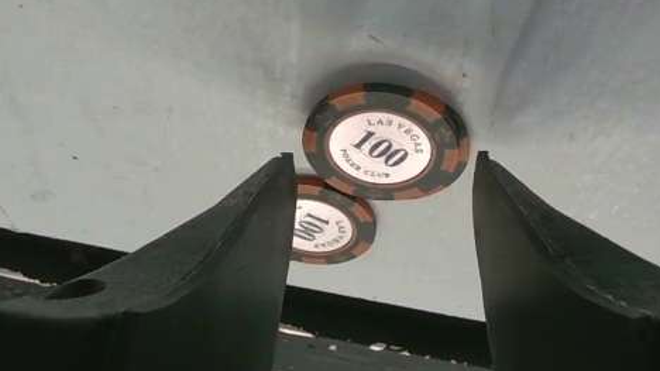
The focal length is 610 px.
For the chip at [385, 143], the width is 42 mm.
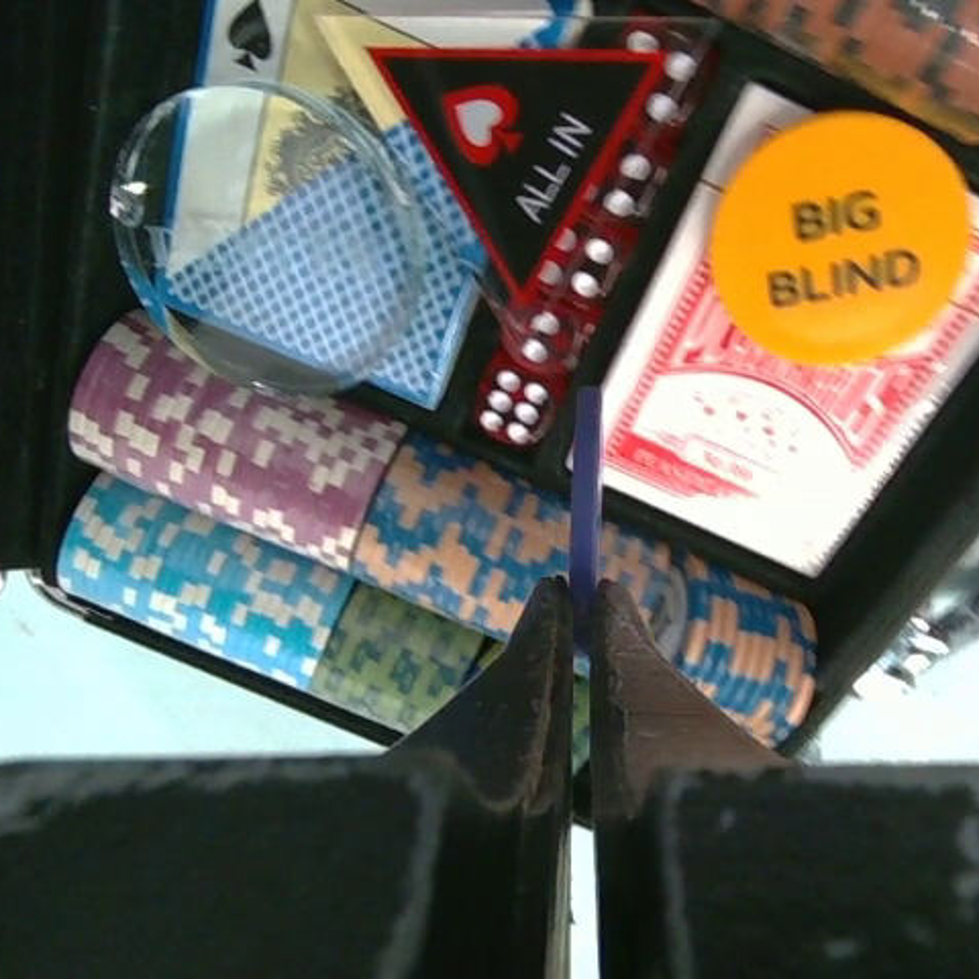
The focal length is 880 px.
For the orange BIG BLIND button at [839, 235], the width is 47 mm.
